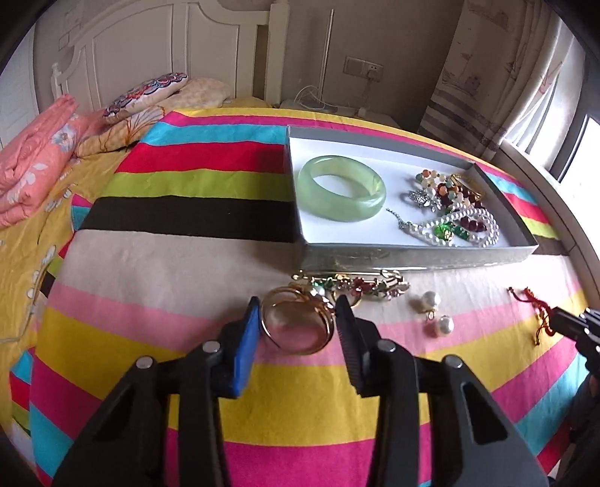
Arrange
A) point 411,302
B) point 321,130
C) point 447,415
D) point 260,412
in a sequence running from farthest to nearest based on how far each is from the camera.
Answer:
point 321,130 → point 411,302 → point 260,412 → point 447,415

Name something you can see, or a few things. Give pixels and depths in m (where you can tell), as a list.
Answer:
- bed (188, 262): 0.144 m
- box (413, 257): 0.144 m
- gold bangle (296, 324)

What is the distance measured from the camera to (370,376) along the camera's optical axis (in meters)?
0.068

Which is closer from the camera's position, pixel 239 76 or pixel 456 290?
pixel 456 290

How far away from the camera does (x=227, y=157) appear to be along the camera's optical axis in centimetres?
23.3

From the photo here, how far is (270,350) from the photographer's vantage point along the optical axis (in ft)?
0.380

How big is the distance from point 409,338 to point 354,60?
1.070 m

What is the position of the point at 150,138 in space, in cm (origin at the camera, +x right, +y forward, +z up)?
(-21.1, 25.2, 15.4)

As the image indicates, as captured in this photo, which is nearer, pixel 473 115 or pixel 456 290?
pixel 456 290

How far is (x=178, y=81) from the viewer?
2.009 feet

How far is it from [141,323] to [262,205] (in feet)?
0.422

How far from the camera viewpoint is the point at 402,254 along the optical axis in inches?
5.51

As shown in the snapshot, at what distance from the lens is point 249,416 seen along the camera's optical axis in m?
0.091

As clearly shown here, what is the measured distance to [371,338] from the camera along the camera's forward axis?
82 millimetres

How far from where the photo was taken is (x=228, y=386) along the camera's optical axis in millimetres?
64

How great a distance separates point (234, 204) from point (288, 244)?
0.061 metres

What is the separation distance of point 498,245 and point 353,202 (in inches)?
7.59

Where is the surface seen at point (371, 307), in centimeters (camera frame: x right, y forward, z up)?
(4.5, 13.8, -3.8)
